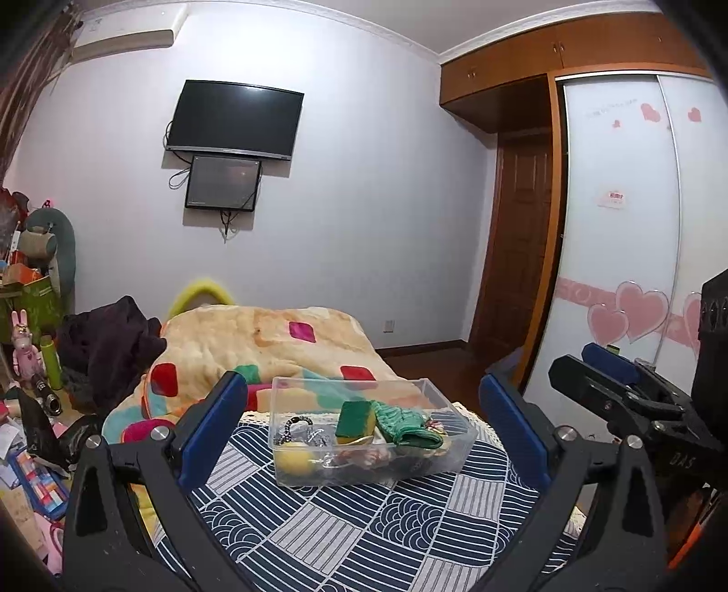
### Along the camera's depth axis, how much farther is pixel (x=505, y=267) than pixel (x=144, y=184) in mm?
1006

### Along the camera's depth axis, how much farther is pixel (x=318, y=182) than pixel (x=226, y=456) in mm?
1293

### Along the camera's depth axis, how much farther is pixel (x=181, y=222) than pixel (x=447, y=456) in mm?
953

